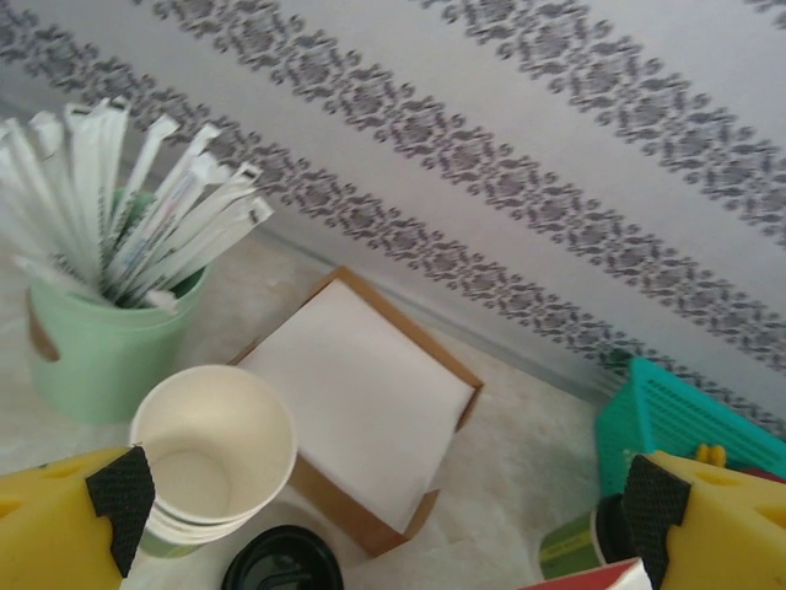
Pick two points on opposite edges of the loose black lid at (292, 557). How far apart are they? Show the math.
True size ≈ 7.6 cm
Endpoints: (235, 557), (334, 557)
Size in pixels = 334 - 235 = 99 px
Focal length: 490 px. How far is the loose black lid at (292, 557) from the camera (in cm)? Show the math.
Depth = focal length * true size / size in pixels = 490 * 7.6 / 99 = 37.6 cm
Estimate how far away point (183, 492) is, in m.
0.335
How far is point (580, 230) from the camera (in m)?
0.560
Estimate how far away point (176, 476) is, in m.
0.337
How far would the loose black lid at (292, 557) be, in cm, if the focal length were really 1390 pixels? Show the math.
Depth = focal length * true size / size in pixels = 1390 * 7.6 / 99 = 106.7 cm
